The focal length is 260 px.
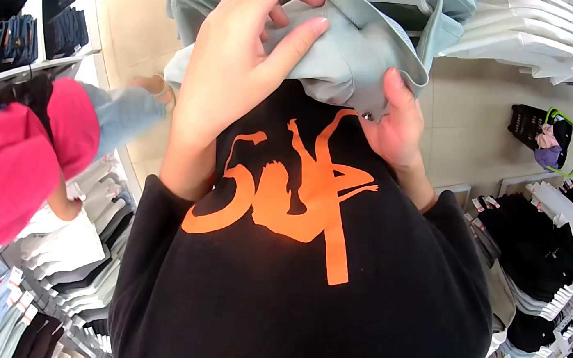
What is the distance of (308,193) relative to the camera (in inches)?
9.73

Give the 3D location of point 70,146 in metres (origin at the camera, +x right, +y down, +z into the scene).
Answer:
(-0.530, -0.089, 0.456)

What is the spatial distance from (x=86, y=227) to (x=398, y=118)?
125.3 centimetres

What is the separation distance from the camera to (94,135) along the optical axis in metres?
0.535

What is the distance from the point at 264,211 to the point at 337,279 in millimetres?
84

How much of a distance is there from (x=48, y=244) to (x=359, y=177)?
52.42 inches

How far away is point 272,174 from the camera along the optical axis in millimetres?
251

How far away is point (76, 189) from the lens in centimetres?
86.1

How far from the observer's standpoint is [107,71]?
47.36 inches

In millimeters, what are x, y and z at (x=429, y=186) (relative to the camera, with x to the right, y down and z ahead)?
(184, 8, 290)

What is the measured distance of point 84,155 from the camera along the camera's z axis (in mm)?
511

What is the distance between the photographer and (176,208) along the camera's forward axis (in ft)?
0.846

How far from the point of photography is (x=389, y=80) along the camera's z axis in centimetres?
14.4

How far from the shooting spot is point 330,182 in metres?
0.245

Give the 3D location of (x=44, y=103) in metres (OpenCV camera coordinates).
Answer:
(-0.605, -0.204, 0.399)
